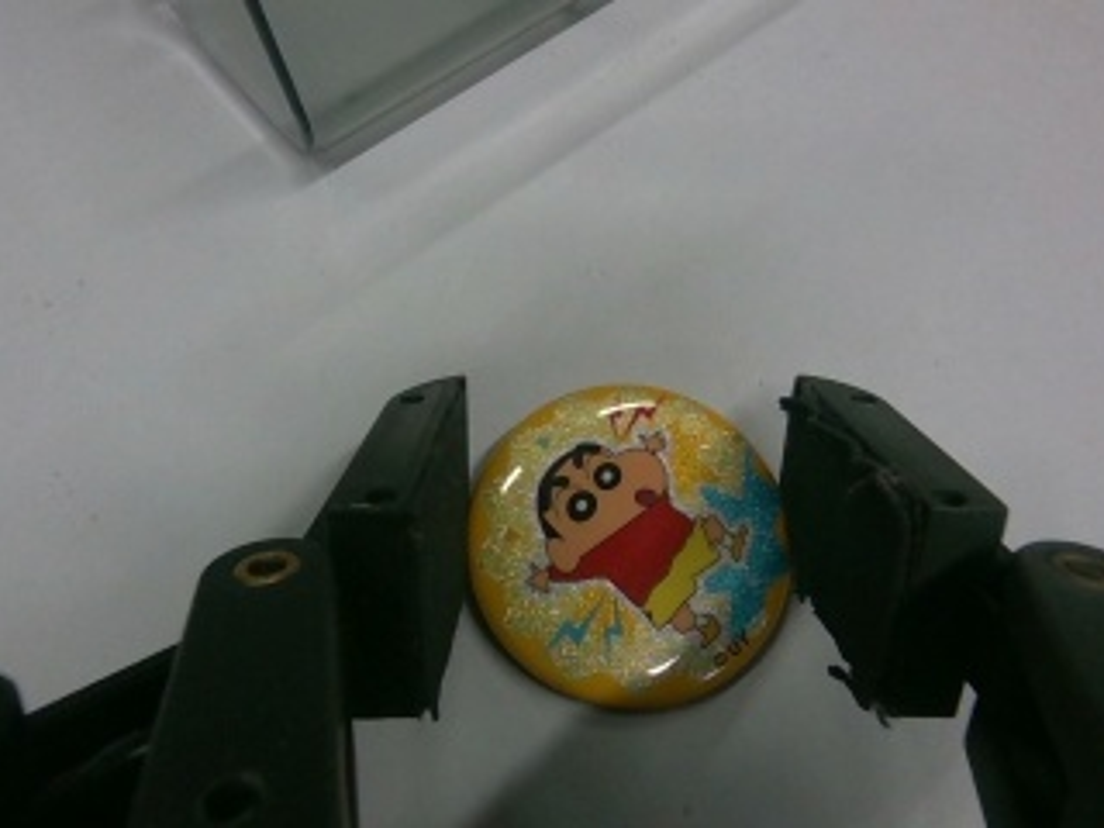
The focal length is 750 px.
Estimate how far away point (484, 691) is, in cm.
10.2
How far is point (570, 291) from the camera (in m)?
0.125
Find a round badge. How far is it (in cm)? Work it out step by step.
Location: (626, 557)
Opposite edges: (629, 388), (629, 705)
Size in pixels = 705 − 388 = 317 px
Real size ≈ 4.4 cm
Distance from the camera = focal length × real size / size in pixels = 750 × 4.4 / 317 = 10.4 cm
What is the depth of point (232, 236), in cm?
12.9
